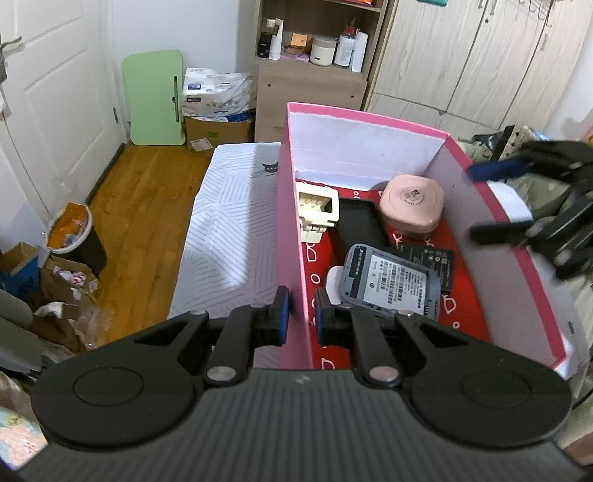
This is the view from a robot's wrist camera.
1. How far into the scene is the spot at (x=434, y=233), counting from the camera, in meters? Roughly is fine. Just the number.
0.31
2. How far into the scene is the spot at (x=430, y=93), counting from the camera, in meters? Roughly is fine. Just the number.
1.04
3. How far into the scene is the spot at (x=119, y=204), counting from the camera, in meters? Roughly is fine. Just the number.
1.20
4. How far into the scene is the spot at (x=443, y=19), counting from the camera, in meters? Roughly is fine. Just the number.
0.76
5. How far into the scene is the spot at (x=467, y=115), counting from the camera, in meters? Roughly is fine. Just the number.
1.11
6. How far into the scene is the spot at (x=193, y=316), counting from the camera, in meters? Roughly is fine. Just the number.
0.09
